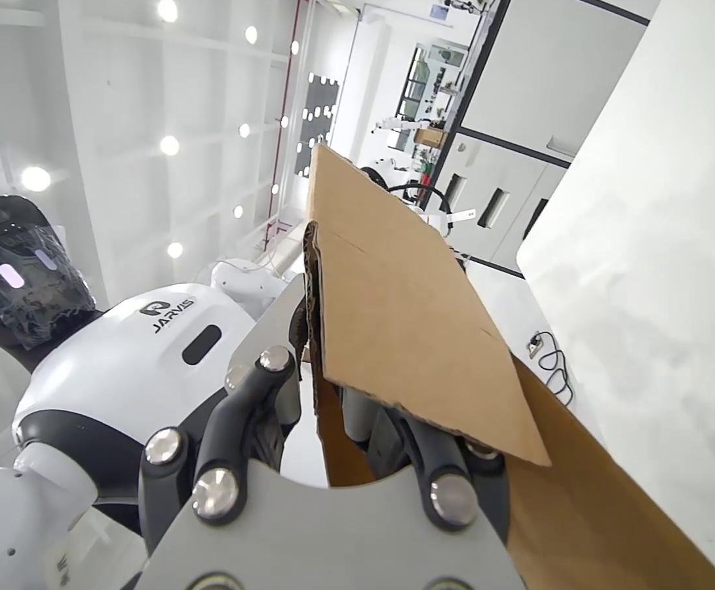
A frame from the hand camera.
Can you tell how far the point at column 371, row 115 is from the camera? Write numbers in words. twenty feet
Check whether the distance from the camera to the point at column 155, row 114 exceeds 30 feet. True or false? false
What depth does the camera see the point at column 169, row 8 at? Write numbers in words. eleven feet
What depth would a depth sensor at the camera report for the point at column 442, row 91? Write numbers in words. nineteen feet
